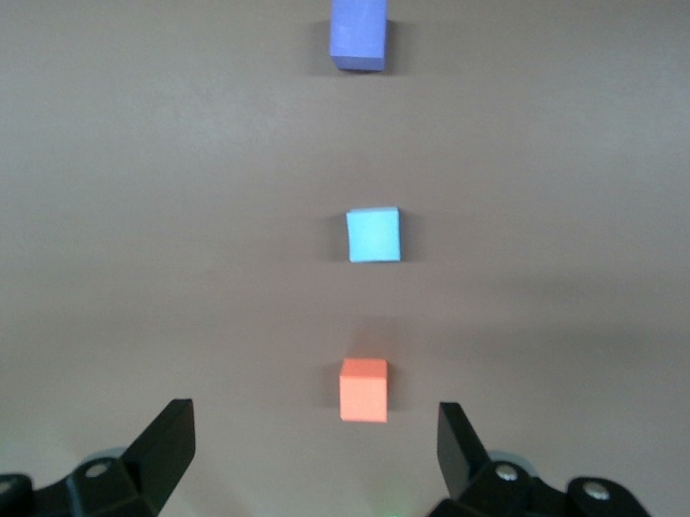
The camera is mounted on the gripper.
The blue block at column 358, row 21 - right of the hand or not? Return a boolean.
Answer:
True
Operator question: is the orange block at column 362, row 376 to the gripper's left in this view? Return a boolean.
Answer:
False
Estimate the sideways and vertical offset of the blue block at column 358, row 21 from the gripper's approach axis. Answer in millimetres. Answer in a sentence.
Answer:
The alignment correction needed for the blue block at column 358, row 21 in the gripper frame is 26 millimetres to the right and 289 millimetres up.
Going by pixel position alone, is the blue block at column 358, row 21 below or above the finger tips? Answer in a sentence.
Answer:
In the shot, the blue block at column 358, row 21 is above the finger tips.
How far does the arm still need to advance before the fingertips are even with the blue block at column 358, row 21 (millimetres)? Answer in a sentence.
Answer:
The axial distance from the jaws to the blue block at column 358, row 21 is 332 millimetres.
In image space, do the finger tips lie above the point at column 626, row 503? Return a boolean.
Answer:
True.
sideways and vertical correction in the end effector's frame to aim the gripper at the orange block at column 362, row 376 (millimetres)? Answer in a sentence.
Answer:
To line the gripper up with the orange block at column 362, row 376 in its own frame, it should move 34 millimetres to the right and 140 millimetres down.
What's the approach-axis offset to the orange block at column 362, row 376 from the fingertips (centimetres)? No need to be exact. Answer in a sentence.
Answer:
Along the gripper's pointing direction, the orange block at column 362, row 376 lies ahead of the fingertips by 38 centimetres.
